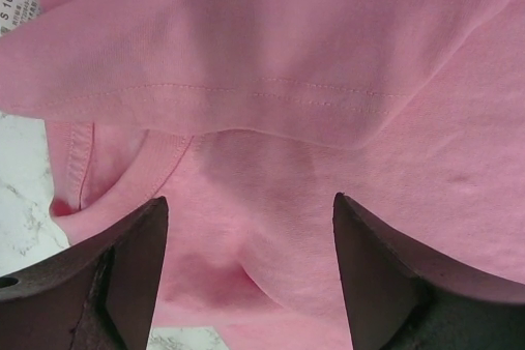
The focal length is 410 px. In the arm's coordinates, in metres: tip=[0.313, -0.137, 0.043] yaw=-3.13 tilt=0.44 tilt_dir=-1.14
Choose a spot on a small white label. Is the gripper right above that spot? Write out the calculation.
Small white label: pixel (13, 5)
Spot straight below the gripper: (263, 167)
Error right in the image ≈ -0.101 m
Error up in the image ≈ 0.065 m
Image right, in the arm's axes = (cos(yaw), sin(yaw)) = (cos(-3.13), sin(-3.13)) = (-1.000, -0.012)
Image up, in the arm's axes = (-sin(yaw), cos(yaw)) = (0.012, -1.000)
Move = error right · image right + error up · image up = -0.101 · (-1.000, -0.012) + 0.065 · (0.012, -1.000) = (0.102, -0.064) m
Target = tip + move = (0.313, -0.137) + (0.102, -0.064) = (0.415, -0.201) m
Length of the move = √(0.102² + (-0.064)²) = 0.120 m
Lined up (within 0.02 m)? 0.120 ≥ 0.02, so no
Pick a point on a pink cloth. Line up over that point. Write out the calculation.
Pink cloth: pixel (249, 62)
Spot straight below the gripper: (263, 167)
Error right in the image ≈ -0.005 m
Error up in the image ≈ 0.045 m
Image right, in the arm's axes = (cos(yaw), sin(yaw)) = (cos(-3.13), sin(-3.13)) = (-1.000, -0.012)
Image up, in the arm's axes = (-sin(yaw), cos(yaw)) = (0.012, -1.000)
Move = error right · image right + error up · image up = -0.005 · (-1.000, -0.012) + 0.045 · (0.012, -1.000) = (0.006, -0.045) m
Target = tip + move = (0.313, -0.137) + (0.006, -0.045) = (0.319, -0.182) m
Length of the move = √(0.006² + (-0.045)²) = 0.045 m
Already lined up (within 0.02 m)? 0.045 ≥ 0.02, so no
